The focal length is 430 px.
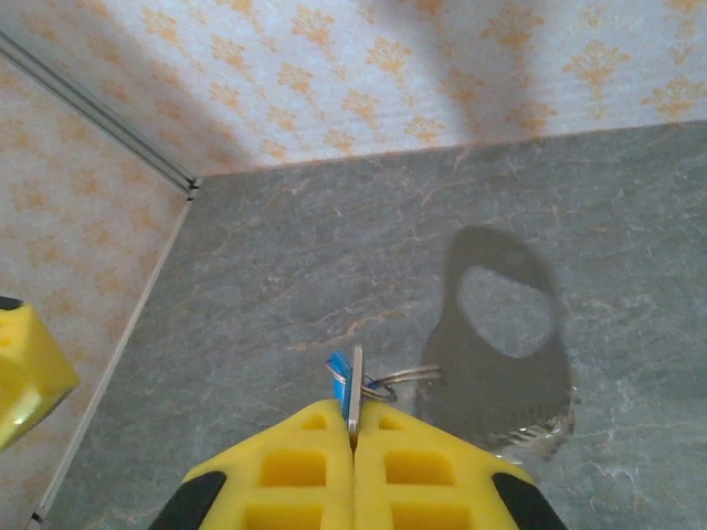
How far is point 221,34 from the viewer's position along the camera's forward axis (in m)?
0.550

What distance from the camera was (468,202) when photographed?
55.2cm

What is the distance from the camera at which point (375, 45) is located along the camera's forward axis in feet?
1.637

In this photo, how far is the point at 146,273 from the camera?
88.7 centimetres

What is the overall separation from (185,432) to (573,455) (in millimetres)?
491

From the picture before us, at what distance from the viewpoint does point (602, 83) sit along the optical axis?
45.8cm

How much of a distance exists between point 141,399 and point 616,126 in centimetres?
76.3

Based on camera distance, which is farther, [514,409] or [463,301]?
[463,301]

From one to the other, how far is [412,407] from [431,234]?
0.710 ft

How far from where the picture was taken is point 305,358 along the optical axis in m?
0.561

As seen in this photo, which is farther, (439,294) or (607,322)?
(439,294)

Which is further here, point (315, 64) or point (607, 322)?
point (315, 64)

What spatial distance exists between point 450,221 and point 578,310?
0.188 meters

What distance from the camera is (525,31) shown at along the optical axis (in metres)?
0.433

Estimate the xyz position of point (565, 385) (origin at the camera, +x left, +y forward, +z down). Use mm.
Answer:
(-196, 406, 118)

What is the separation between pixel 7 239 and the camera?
685mm

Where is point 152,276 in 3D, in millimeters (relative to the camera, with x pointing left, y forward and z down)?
(390, 819, 29)
